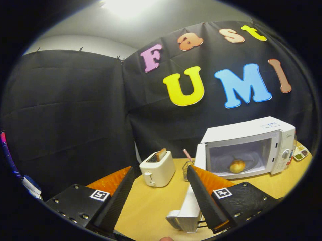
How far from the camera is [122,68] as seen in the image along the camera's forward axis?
100.0cm

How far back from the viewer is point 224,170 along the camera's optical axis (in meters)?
0.386

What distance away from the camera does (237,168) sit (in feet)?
1.045

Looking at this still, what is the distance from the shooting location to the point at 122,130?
0.889m

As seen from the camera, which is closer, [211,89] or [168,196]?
[168,196]

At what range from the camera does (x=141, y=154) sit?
39.12 inches

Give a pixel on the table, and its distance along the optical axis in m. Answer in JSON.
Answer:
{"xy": [150, 204], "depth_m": 0.329}

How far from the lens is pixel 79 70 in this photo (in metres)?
0.631

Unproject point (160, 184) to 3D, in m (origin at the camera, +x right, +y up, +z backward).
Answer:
(0.000, -0.347, -0.435)

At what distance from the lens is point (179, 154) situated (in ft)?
2.672

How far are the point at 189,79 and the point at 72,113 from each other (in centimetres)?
87.2

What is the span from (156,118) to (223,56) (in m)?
0.766

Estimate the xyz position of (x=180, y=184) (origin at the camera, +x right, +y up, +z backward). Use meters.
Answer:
(0.096, -0.355, -0.440)

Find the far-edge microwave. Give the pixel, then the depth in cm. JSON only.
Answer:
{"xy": [247, 147], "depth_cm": 45.1}

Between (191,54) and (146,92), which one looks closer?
(191,54)

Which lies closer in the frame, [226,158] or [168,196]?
[168,196]

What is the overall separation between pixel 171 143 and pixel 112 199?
2.612ft

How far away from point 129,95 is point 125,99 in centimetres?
5.0

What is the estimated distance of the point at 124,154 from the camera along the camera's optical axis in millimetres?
852
